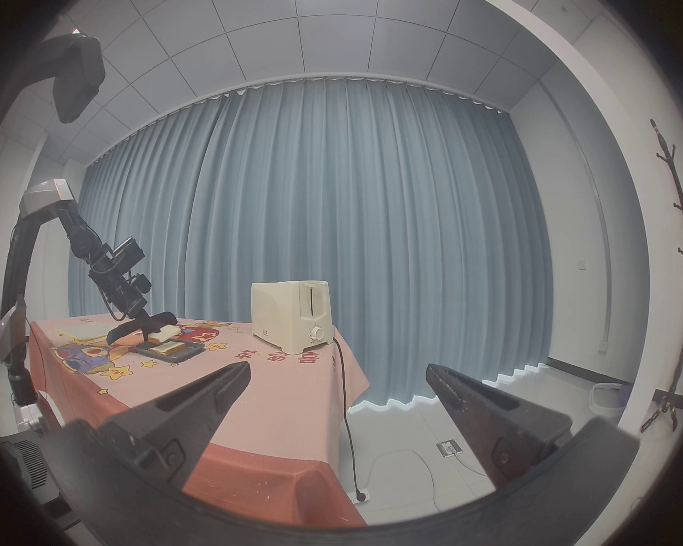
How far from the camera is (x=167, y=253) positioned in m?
1.18

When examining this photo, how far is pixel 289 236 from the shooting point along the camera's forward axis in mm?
1207

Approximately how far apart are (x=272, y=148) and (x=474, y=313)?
6.559 ft

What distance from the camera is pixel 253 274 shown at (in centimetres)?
120.8

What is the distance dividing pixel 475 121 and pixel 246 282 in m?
2.55

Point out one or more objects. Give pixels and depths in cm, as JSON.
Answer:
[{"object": "toaster", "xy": [290, 313], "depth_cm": 39.1}]

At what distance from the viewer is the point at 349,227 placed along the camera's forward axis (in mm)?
1247

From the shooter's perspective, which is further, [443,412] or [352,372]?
[443,412]

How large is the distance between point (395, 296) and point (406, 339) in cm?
30.7

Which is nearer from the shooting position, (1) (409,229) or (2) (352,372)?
(2) (352,372)

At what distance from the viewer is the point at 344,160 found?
1.28 m

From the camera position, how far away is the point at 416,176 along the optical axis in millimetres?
1279

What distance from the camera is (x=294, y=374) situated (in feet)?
0.97

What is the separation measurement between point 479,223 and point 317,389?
1599 millimetres

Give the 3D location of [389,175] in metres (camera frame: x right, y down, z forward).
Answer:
(0.355, -0.718, 1.275)

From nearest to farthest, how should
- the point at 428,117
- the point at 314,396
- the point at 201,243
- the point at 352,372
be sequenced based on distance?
1. the point at 314,396
2. the point at 352,372
3. the point at 201,243
4. the point at 428,117

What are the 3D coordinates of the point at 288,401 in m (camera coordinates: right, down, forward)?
(-0.071, 0.173, 0.217)

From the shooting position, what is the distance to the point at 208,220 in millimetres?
1254
